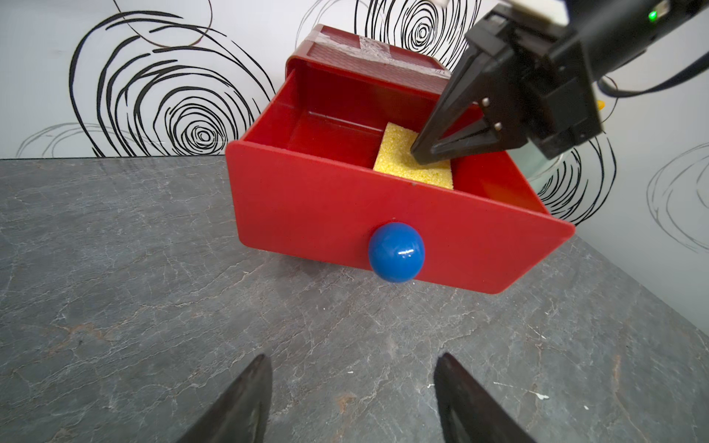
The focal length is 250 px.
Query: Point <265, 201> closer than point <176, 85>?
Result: yep
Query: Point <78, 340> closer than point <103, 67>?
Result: yep
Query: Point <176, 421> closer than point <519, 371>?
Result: yep
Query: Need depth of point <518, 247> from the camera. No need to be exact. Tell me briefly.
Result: 7 inches, roughly.
